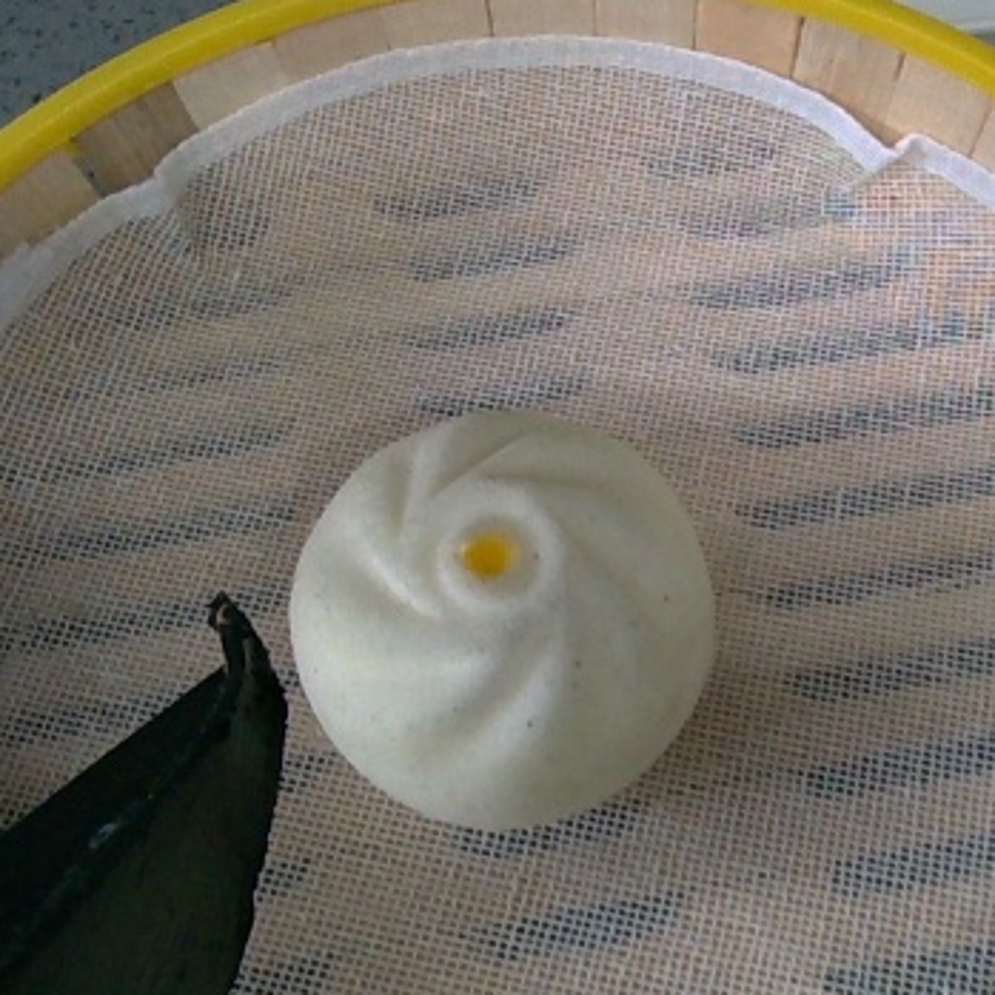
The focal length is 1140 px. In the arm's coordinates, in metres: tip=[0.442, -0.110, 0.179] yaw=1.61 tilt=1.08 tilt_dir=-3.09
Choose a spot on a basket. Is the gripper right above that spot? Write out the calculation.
Basket: pixel (868, 21)
Spot straight below the gripper: (711, 849)
Offset right in the picture ≈ 0.024 m
Offset up in the picture ≈ 0.111 m
Picture right, in the arm's axes = (cos(yaw), sin(yaw)) = (cos(1.61), sin(1.61)) = (-0.039, 0.999)
Picture up, in the arm's axes = (-sin(yaw), cos(yaw)) = (-0.999, -0.039)
Move = offset right × picture right + offset up × picture up = 0.024 × (-0.039, 0.999) + 0.111 × (-0.999, -0.039) = (-0.112, 0.020) m
Goal = tip + move = (0.442, -0.110) + (-0.112, 0.020) = (0.330, -0.090) m
Distance to move = √((-0.112)² + 0.020²) = 0.114 m
Lined up (within 0.02 m)? 0.114 ≥ 0.02, so no
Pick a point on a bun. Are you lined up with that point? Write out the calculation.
Bun: pixel (503, 617)
Spot straight below the gripper: (711, 849)
Offset right in the picture ≈ -0.025 m
Offset up in the picture ≈ 0.017 m
Picture right, in the arm's axes = (cos(yaw), sin(yaw)) = (cos(1.61), sin(1.61)) = (-0.039, 0.999)
Picture up, in the arm's axes = (-sin(yaw), cos(yaw)) = (-0.999, -0.039)
Move = offset right × picture right + offset up × picture up = -0.025 × (-0.039, 0.999) + 0.017 × (-0.999, -0.039) = (-0.016, -0.026) m
Goal = tip + move = (0.442, -0.110) + (-0.016, -0.026) = (0.426, -0.136) m
Distance to move = √((-0.016)² + (-0.026)²) = 0.031 m
Lined up (within 0.02 m)? 0.031 ≥ 0.02, so no
